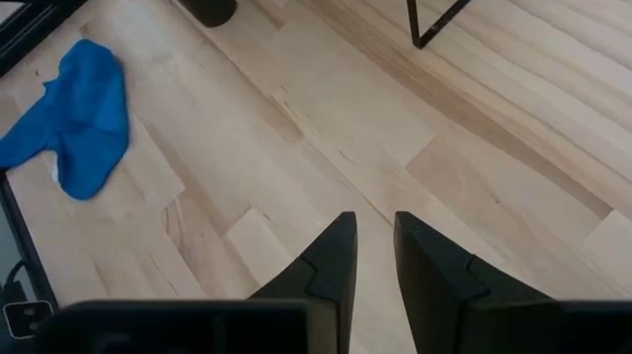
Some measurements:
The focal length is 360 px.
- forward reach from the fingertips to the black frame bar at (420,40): 318mm
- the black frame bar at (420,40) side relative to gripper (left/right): Right
